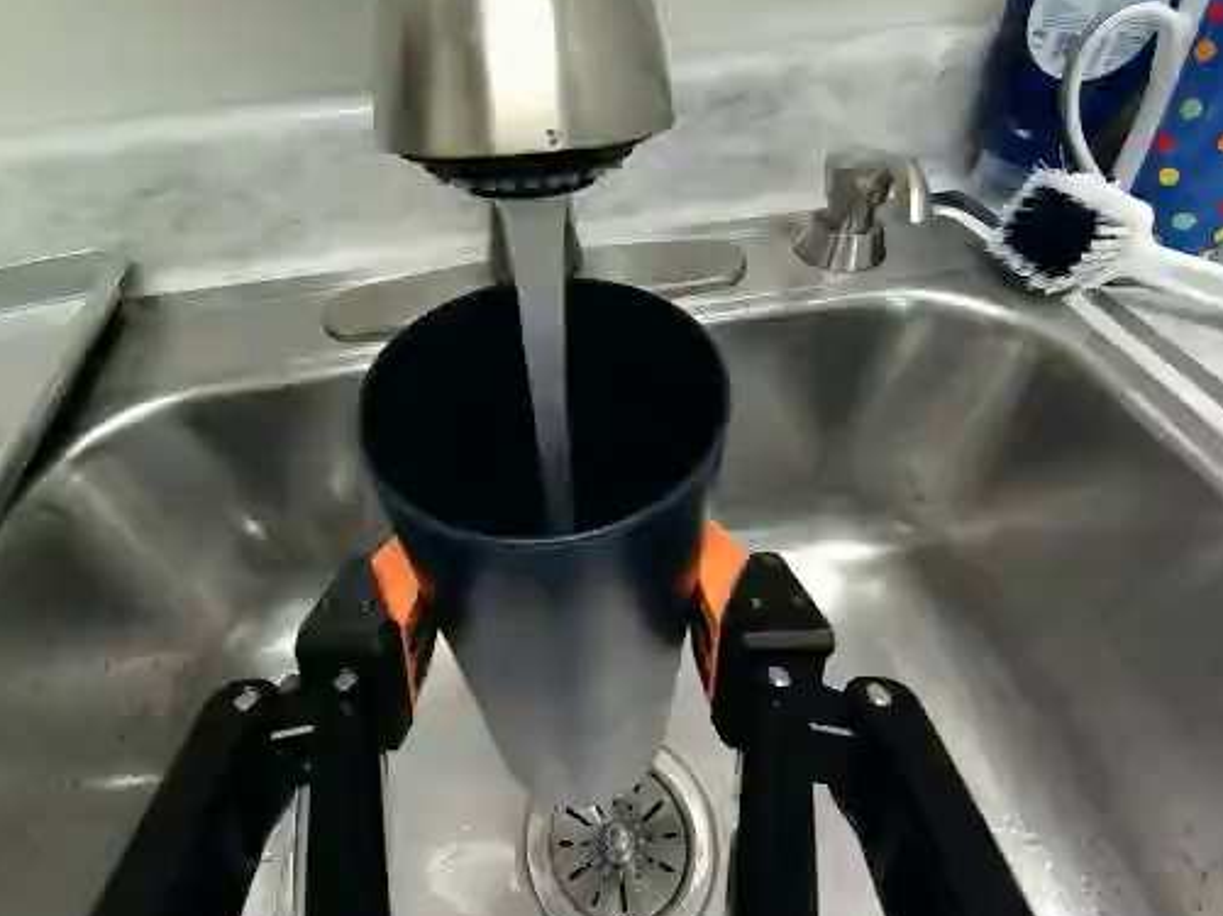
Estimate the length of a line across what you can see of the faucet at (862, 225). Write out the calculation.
Physical size ≈ 6.8 cm
Edge pixels: (845, 273), (890, 154)
Apparent size = √((890 - 845)² + (273 - 154)²) = 127 px
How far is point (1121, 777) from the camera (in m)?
0.282
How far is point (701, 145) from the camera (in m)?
0.392
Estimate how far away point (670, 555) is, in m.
0.102
